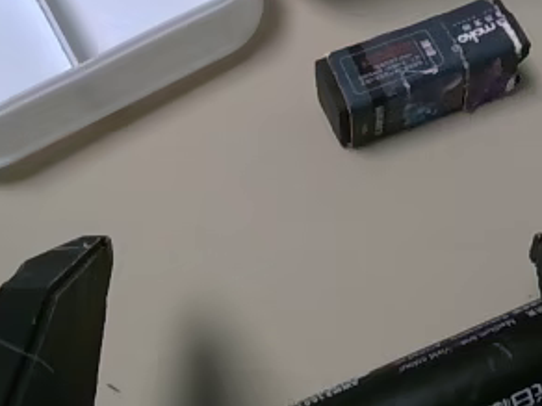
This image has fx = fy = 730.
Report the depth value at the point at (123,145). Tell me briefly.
About 16.6 centimetres from the camera.
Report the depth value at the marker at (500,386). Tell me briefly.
About 12.5 centimetres from the camera.
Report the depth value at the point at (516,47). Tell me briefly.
About 15.3 centimetres from the camera.
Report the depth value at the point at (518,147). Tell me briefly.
About 15.7 centimetres from the camera.
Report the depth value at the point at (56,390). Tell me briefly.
About 9.4 centimetres from the camera.
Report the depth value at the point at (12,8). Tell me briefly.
About 18.0 centimetres from the camera.
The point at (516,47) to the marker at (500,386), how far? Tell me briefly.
About 7.1 centimetres, straight-line.
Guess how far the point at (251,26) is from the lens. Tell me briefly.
It's roughly 17.3 centimetres from the lens.
